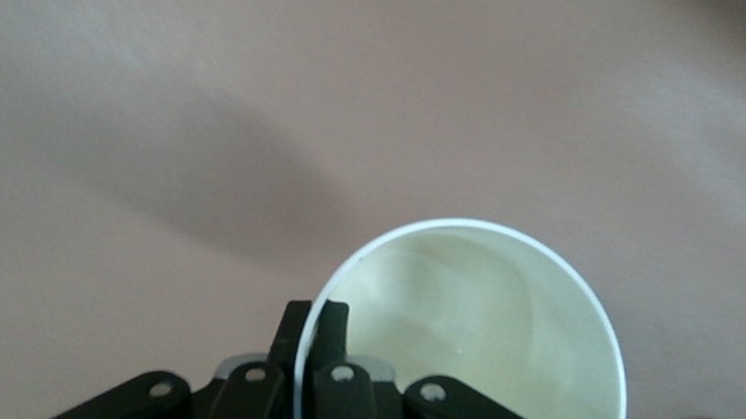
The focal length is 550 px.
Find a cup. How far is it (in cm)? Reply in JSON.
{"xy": [463, 299], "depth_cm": 18.9}
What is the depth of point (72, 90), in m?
0.286
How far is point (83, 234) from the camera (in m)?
0.287
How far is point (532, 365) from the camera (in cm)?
16.3
